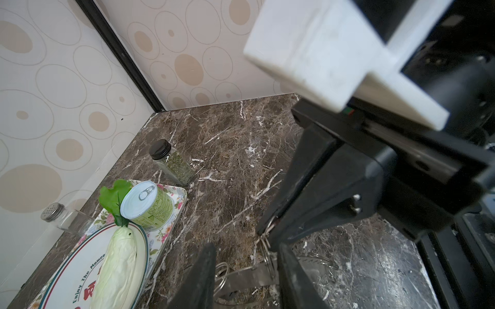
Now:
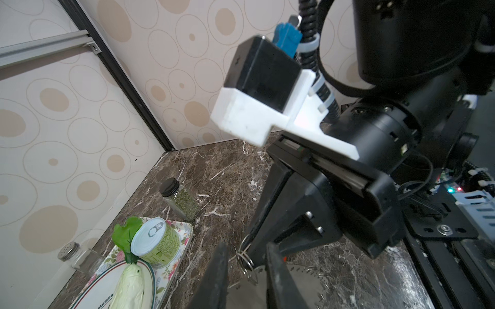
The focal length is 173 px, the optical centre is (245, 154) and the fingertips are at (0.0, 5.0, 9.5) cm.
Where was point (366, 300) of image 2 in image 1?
[361, 267]
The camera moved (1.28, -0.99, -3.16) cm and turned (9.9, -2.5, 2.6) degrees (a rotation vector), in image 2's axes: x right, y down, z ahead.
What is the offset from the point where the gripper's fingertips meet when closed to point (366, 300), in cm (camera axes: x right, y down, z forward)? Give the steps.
Same point in image 1: (361, 267)
Lens distortion: small
Corrected for the turn = (361, 267) rotated by (-9.9, 2.5, -2.6) degrees = (397, 314)
Disparity in x = 397 - 366 = 31 px
Pixels from centre = 397 - 245 = 152 px
Depth = (focal length * move right - pixels from centre * move ahead) / disparity = (173 * 1.28 - 152 * (-3.16)) / 31 = (221.44 - (-480.32)) / 31 = 701.76 / 31 = 22.6 cm
Right of the camera: about 15.8 cm
Down from the camera: about 18.0 cm
From the fingertips = (right, down, depth) - fingertips = (15.8, 18.0, 22.6) - (0.0, 5.0, 9.5) = (15.8, 13.0, 13.1) cm
Would the fingertips close on that exact spot? no
